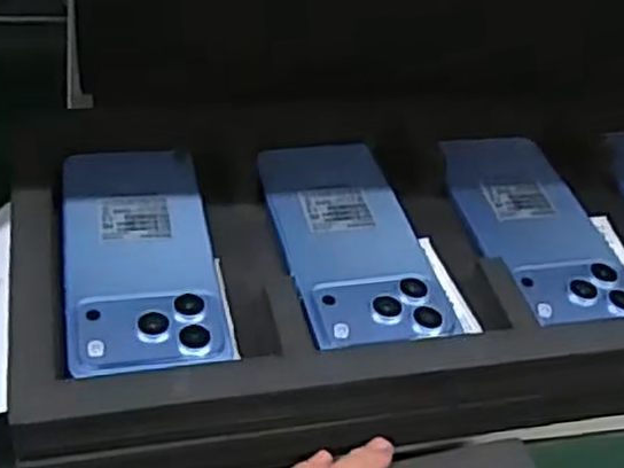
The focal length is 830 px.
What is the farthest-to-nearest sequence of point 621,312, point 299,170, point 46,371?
1. point 299,170
2. point 621,312
3. point 46,371

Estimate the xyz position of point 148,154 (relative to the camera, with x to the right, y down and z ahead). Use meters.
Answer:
(-0.092, -0.045, 0.468)

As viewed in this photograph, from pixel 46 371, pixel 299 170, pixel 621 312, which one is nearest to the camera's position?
pixel 46 371

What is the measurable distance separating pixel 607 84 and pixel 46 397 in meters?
0.40

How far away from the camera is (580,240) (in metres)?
0.47

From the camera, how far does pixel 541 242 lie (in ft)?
1.53

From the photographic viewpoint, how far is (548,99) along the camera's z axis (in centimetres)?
53.5

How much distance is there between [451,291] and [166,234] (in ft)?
0.50

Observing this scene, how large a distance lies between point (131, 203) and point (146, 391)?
13.0 centimetres

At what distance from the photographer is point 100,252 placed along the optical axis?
0.41m

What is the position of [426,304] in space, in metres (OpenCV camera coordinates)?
(0.057, 0.035, 0.418)

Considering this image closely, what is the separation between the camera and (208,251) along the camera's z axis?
16.70 inches

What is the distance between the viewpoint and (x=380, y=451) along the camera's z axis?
388 mm

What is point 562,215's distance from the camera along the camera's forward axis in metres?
0.49

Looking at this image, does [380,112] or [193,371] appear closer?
[193,371]

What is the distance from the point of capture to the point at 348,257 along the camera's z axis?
0.44 metres

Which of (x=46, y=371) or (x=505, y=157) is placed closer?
(x=46, y=371)

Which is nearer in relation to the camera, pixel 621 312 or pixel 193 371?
pixel 193 371

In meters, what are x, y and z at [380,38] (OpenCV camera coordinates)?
(0.041, -0.116, 0.497)

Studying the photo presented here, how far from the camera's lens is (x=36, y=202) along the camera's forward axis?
0.41 meters

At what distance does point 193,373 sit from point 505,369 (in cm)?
14.5

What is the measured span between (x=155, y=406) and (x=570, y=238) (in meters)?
0.26

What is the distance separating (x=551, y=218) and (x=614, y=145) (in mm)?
85
